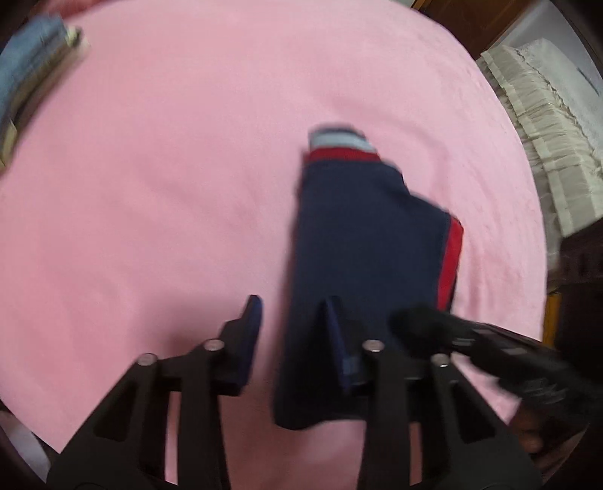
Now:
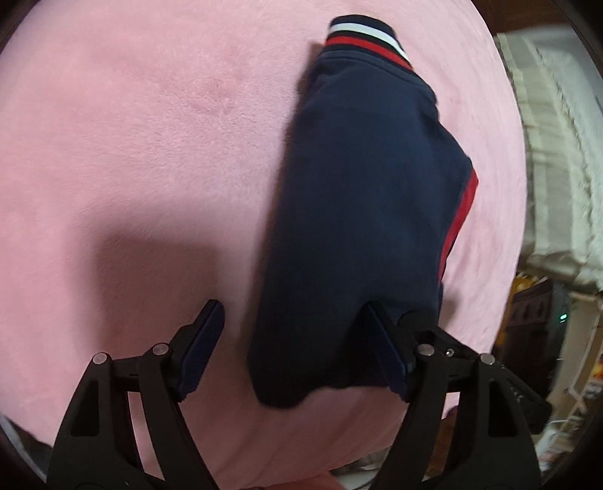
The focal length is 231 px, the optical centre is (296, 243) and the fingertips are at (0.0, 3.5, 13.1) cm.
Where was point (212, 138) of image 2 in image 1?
[244, 247]
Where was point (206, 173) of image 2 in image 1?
[244, 272]
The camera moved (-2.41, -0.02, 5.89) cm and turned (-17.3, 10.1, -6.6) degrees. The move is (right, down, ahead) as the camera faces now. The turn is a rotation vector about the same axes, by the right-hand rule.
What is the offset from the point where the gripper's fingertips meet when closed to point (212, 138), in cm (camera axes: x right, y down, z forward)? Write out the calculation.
Same point in image 1: (244, 247)
Lens distortion: too large to triangulate
Estimated depth ≈ 12.1 cm
Right of the camera ≈ -5.0 cm
Down from the camera ≈ -6.3 cm
From the fingertips = (right, down, depth) - fingertips = (-5.0, -6.3, 12.1) - (0.0, 3.5, 13.1) = (-5.0, -9.8, -1.0) cm
Would the fingertips close on that exact spot? no
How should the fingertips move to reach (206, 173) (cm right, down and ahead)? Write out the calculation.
Same point in image 1: (244, 272)
Lens distortion: too large to triangulate
Estimated depth ≈ 12.2 cm
Right of the camera ≈ -5.2 cm
Down from the camera ≈ -4.0 cm
From the fingertips = (right, down, depth) - fingertips = (-5.2, -4.0, 12.2) - (0.0, 3.5, 13.1) = (-5.2, -7.5, -0.9) cm
Would the fingertips close on that exact spot? no
